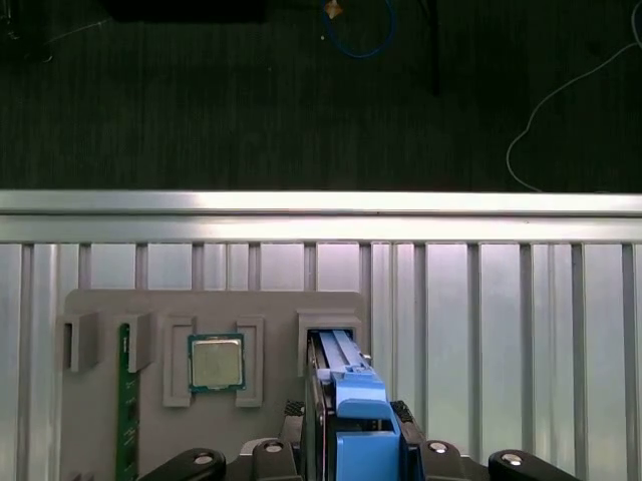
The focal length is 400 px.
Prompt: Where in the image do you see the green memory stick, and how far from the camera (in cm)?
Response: 124,400, 24.7 cm

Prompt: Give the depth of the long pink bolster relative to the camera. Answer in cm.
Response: Not in the image

